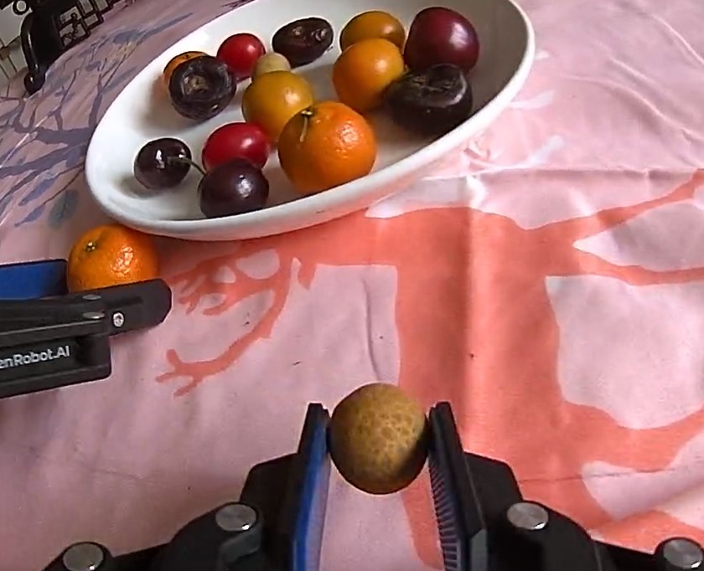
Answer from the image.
**What's the straight distance from the small tan longan located at (375, 436) over to the pink tablecloth located at (684, 213)?
A. 330 mm B. 155 mm**
B. 155 mm

**Say the depth of the pink tablecloth located at (684, 213).
A. 84 mm B. 728 mm C. 172 mm D. 354 mm**
C. 172 mm

**how far apart the point at (409, 450) and the point at (688, 402)
A. 165 mm B. 95 mm**
B. 95 mm

**Report the point-to-point distance between the point at (650, 98) and the point at (46, 200).
A. 383 mm B. 822 mm C. 561 mm**
A. 383 mm

**What's the range from the camera to the small tan longan located at (375, 436)?
A. 154 mm B. 327 mm C. 224 mm D. 105 mm**
D. 105 mm

**what is distance of the point at (291, 37) to the camera
A. 304 mm B. 2122 mm C. 1110 mm D. 581 mm**
A. 304 mm

